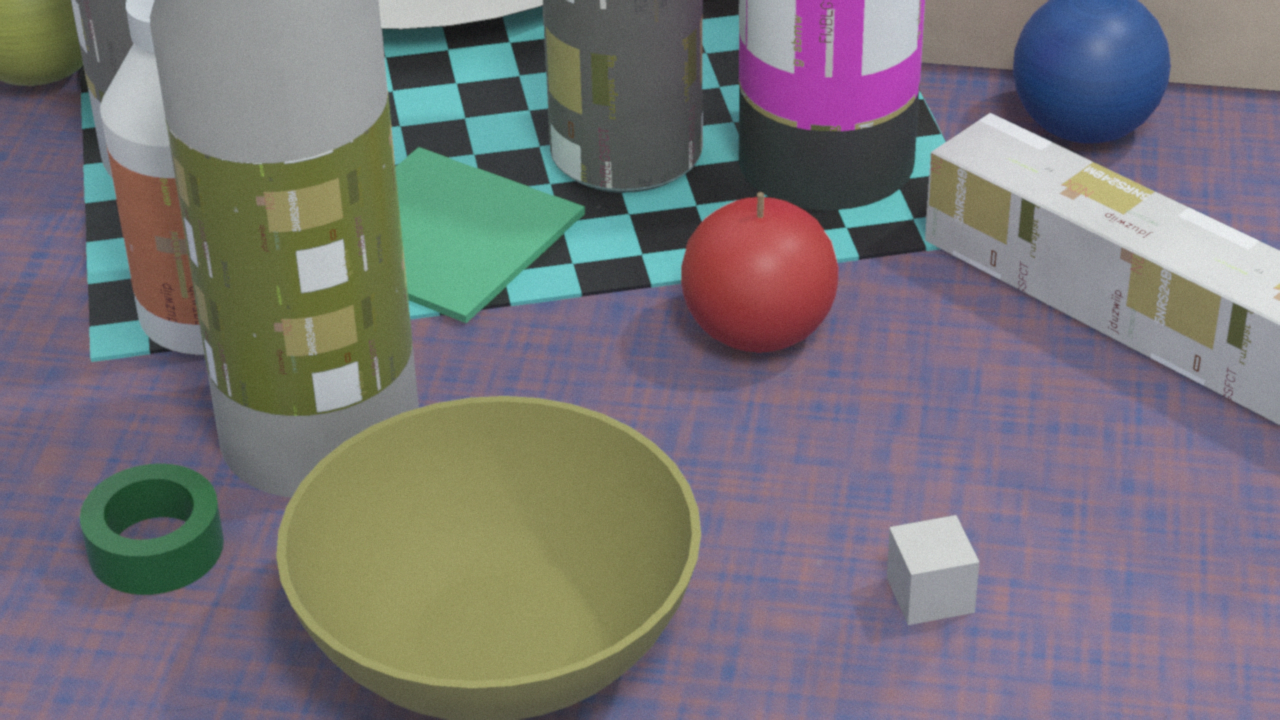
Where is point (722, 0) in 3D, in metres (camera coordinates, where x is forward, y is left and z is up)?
(1.192, -0.039, 0.169)

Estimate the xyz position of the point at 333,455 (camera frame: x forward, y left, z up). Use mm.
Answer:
(872, 106, -33)

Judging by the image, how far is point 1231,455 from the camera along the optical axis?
93.9 centimetres

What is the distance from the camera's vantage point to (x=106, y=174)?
3.580 ft

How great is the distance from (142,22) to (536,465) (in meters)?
0.216

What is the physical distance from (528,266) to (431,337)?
57mm

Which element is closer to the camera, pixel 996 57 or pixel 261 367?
pixel 261 367

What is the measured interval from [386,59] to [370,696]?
0.396m

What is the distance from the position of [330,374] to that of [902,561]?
0.212 m

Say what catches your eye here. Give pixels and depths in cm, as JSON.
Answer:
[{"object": "ball", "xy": [1091, 68], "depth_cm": 105.2}, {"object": "tile", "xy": [470, 231], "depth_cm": 104.7}]

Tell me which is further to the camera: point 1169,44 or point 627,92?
point 1169,44

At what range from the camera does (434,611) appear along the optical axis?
87.8cm

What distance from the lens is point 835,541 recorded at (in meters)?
0.907

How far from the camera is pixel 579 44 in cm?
102.7

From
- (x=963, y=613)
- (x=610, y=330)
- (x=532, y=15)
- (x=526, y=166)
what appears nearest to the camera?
(x=963, y=613)

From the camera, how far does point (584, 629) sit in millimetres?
870

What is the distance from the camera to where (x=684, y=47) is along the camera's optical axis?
1036 mm

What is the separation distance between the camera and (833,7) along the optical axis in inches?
39.28
